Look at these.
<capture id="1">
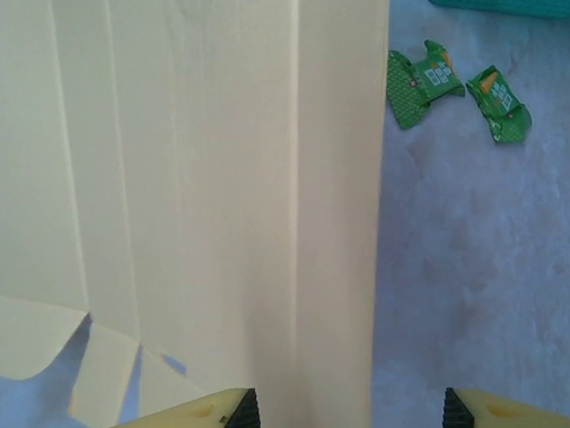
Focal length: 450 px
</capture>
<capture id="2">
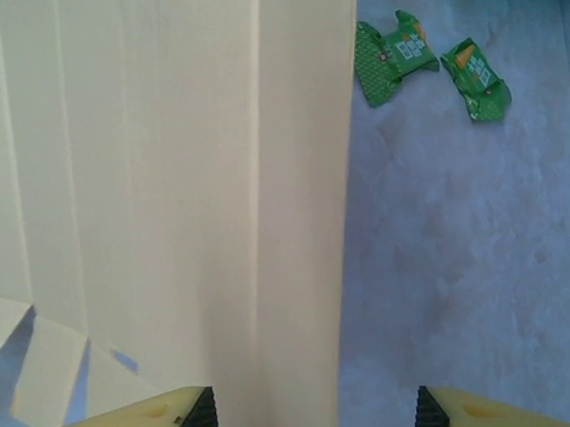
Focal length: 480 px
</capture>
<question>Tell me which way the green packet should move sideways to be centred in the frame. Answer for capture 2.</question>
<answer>left</answer>
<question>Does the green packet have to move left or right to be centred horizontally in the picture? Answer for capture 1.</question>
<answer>left</answer>
